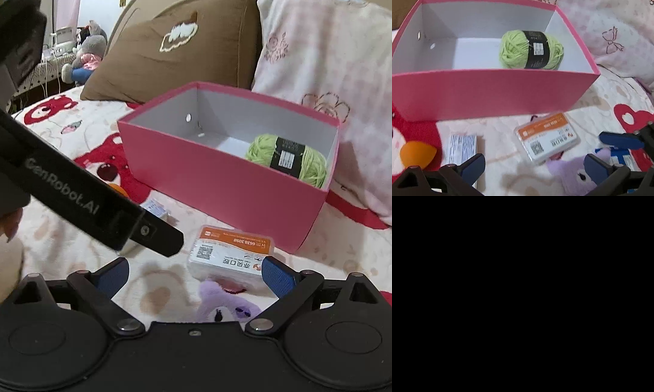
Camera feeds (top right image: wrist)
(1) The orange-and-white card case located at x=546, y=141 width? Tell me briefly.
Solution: Probably around 6.0 cm.
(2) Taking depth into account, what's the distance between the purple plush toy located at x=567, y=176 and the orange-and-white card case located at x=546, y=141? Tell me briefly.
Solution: approx 6.0 cm
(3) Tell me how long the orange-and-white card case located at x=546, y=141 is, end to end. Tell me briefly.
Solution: Maybe 9.2 cm.
